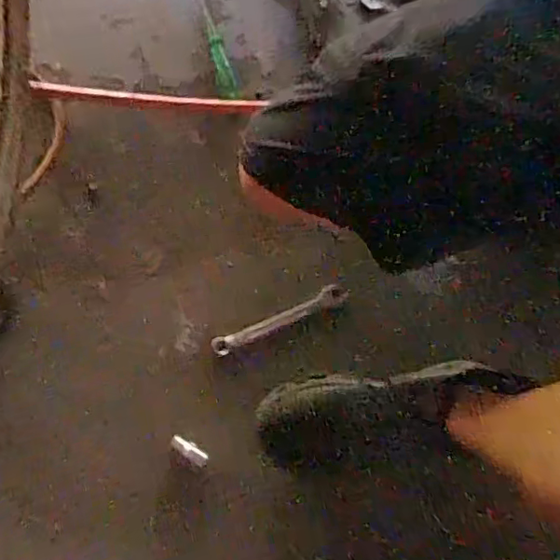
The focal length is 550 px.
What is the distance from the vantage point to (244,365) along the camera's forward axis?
61.0 cm

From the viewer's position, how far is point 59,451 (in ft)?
1.710

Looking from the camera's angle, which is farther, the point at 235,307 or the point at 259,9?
the point at 259,9

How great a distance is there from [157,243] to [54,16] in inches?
14.11

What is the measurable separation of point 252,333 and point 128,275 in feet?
0.502

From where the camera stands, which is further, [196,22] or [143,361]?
[196,22]

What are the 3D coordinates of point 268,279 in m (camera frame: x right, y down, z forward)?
(-0.014, -0.001, 0.634)

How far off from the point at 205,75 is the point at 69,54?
7.08 inches

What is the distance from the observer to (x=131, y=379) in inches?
22.72

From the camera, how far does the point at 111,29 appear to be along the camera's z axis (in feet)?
2.350

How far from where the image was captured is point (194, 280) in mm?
622

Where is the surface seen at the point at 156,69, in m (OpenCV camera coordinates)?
(-0.164, -0.277, 0.708)

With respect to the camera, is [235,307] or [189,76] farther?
[189,76]

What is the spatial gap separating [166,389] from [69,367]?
10.4 centimetres

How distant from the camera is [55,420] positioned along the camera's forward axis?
53.5 cm

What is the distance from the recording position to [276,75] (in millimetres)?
709

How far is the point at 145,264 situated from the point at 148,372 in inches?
4.74

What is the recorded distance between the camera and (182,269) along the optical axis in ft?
2.036

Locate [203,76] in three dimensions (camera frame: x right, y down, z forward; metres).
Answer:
(-0.101, -0.265, 0.708)

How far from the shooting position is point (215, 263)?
0.628 meters

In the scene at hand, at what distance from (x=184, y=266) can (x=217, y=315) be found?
2.65 inches
